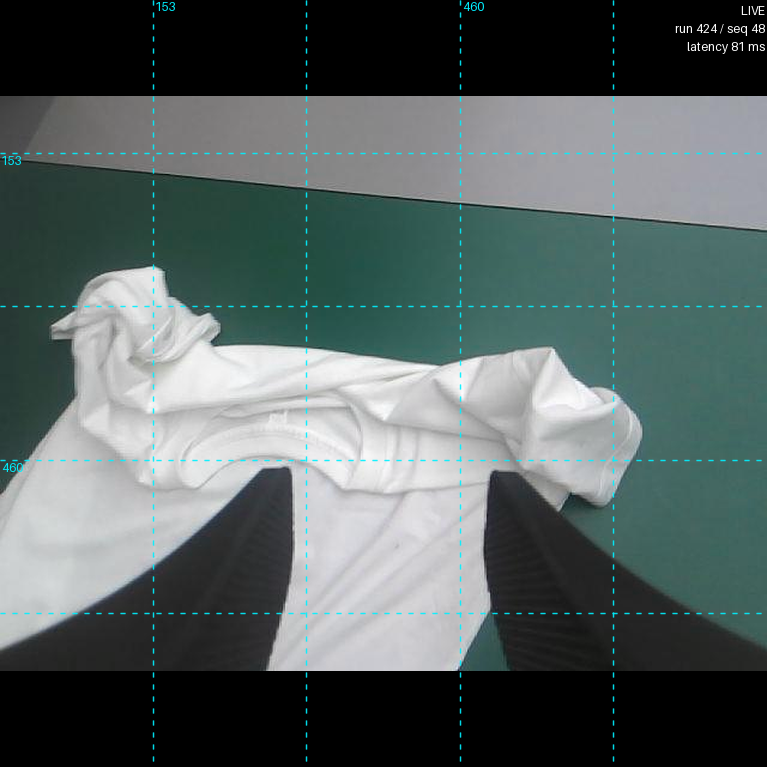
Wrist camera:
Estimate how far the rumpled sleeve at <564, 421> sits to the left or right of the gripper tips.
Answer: right by 108 mm
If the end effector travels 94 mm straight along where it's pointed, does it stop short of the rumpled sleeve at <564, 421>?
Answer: yes
